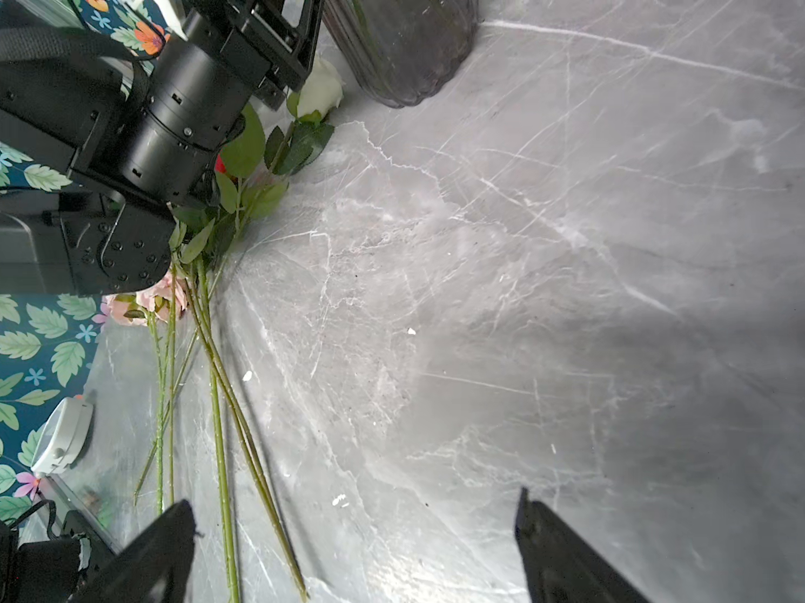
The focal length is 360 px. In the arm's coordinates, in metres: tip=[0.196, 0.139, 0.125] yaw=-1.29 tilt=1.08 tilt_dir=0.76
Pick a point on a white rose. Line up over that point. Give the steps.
White rose: pixel (321, 93)
Spot straight below the gripper: (508, 506)
Error right in the image ≈ -0.100 m
Error up in the image ≈ 0.327 m
Image right, in the arm's axes = (cos(yaw), sin(yaw)) = (cos(-1.29), sin(-1.29)) = (0.277, -0.961)
Image up, in the arm's axes = (-sin(yaw), cos(yaw)) = (0.961, 0.277)
Move = error right × image right + error up × image up = -0.100 × (0.277, -0.961) + 0.327 × (0.961, 0.277) = (0.287, 0.187) m
Target = tip + move = (0.196, 0.139) + (0.287, 0.187) = (0.483, 0.326) m
Length of the move = √(0.287² + 0.187²) = 0.343 m
Lined up to begin with (within 0.02 m)? 0.343 ≥ 0.02, so no
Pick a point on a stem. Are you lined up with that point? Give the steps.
Stem: pixel (216, 412)
Spot straight below the gripper: (508, 506)
Error right in the image ≈ -0.250 m
Error up in the image ≈ 0.069 m
Image right, in the arm's axes = (cos(yaw), sin(yaw)) = (cos(-1.29), sin(-1.29)) = (0.277, -0.961)
Image up, in the arm's axes = (-sin(yaw), cos(yaw)) = (0.961, 0.277)
Move = error right × image right + error up × image up = -0.250 × (0.277, -0.961) + 0.069 × (0.961, 0.277) = (-0.003, 0.259) m
Target = tip + move = (0.196, 0.139) + (-0.003, 0.259) = (0.193, 0.398) m
Length of the move = √((-0.003)² + 0.259²) = 0.259 m
Lined up (within 0.02 m)? 0.259 ≥ 0.02, so no
